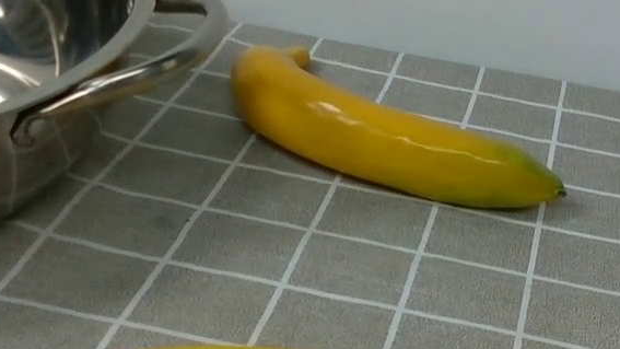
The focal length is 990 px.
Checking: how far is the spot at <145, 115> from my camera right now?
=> 440 mm
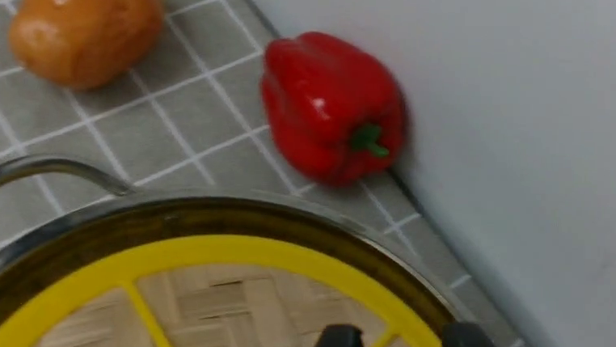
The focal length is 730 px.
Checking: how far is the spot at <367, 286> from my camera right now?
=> 309 mm
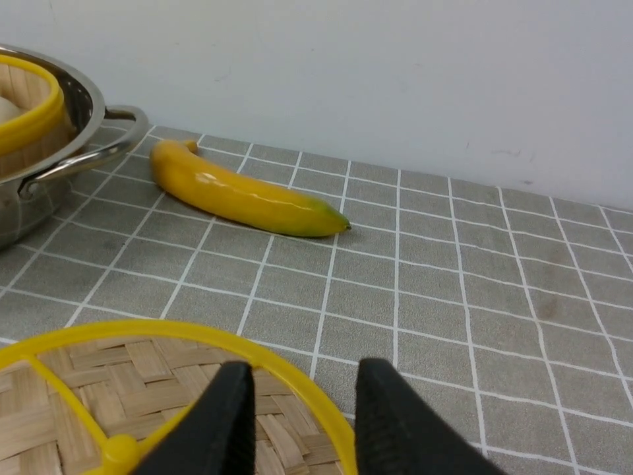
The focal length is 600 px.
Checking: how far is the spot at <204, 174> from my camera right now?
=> 397 mm
